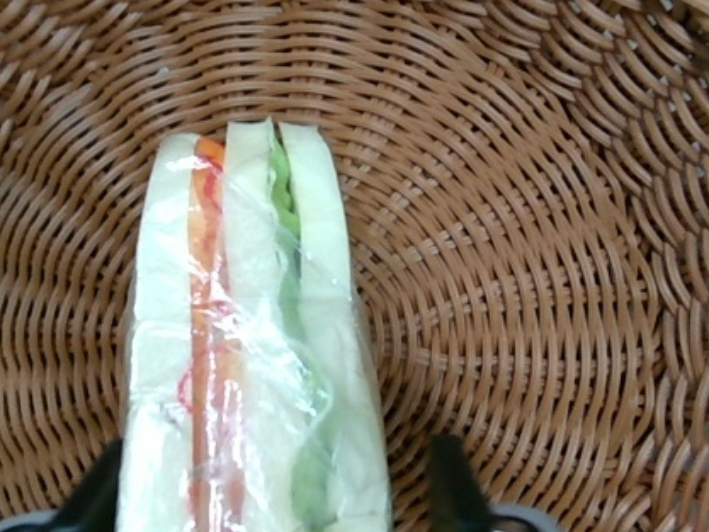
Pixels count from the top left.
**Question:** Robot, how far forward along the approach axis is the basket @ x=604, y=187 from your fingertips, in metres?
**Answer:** 0.045

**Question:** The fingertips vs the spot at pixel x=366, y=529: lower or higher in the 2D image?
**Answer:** higher

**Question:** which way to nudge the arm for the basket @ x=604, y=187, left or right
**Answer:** right

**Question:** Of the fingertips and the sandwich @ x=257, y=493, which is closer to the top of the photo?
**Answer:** the fingertips

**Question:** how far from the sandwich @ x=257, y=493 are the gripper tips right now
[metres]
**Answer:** 0.049

